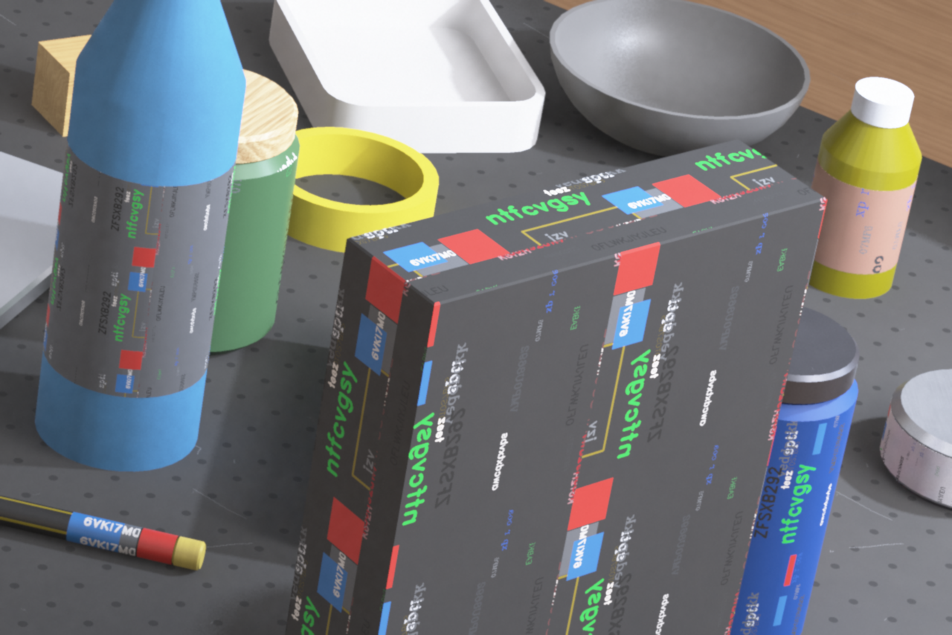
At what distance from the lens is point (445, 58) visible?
224.0cm

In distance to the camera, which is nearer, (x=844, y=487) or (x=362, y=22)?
(x=844, y=487)

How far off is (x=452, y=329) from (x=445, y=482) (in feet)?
0.232

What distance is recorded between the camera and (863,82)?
2.051 metres

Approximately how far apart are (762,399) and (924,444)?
1.003ft

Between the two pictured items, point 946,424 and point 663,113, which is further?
point 663,113

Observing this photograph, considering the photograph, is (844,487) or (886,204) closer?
(844,487)

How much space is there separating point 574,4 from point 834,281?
234.1 centimetres

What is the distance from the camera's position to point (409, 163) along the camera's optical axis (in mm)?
2089

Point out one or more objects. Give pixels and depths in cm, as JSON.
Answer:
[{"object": "bottle", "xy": [865, 191], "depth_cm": 204.5}]

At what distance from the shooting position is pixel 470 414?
149.7cm

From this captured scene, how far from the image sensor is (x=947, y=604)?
1.839 metres

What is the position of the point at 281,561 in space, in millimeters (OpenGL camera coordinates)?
(-87, -109, -1786)

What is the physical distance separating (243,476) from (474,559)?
0.319 metres

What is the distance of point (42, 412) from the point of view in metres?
1.839

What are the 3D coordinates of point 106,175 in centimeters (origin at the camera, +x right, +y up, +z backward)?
(-16.2, 6.3, -175.7)

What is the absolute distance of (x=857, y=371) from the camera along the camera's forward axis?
6.602 ft

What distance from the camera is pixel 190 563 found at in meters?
1.763
